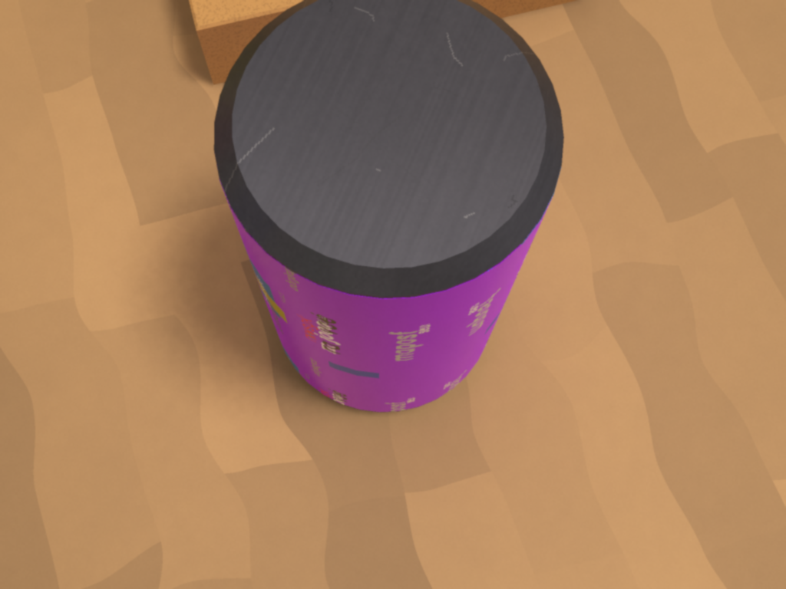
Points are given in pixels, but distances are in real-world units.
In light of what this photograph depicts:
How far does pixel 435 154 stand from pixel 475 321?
0.157ft

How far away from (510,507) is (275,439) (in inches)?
2.81

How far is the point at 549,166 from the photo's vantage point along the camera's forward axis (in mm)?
173

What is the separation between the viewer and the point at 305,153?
17.1 cm

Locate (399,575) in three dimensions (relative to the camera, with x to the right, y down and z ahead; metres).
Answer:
(0.002, 0.080, 0.267)

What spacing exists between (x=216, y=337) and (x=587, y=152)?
0.437 feet

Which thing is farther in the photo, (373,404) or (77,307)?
(77,307)

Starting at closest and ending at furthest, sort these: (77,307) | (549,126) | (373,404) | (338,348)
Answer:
1. (549,126)
2. (338,348)
3. (373,404)
4. (77,307)

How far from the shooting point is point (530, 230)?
172 millimetres

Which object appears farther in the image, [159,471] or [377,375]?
[159,471]

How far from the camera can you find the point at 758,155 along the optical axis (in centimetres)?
30.8

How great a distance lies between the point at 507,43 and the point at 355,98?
3.1cm

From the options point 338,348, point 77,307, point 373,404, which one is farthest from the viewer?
point 77,307

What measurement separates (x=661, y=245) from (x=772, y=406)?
5.9cm

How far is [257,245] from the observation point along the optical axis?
173mm

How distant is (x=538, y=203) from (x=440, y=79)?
0.098 feet

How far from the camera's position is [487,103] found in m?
0.175

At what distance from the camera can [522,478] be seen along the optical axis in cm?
27.5

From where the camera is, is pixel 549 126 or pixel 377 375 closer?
pixel 549 126

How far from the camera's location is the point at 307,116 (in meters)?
0.174

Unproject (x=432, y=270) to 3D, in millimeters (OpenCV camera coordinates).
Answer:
(7, -4, 166)

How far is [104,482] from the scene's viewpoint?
273 millimetres

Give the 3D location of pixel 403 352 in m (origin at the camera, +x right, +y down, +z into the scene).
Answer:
(0.002, 0.013, 0.207)
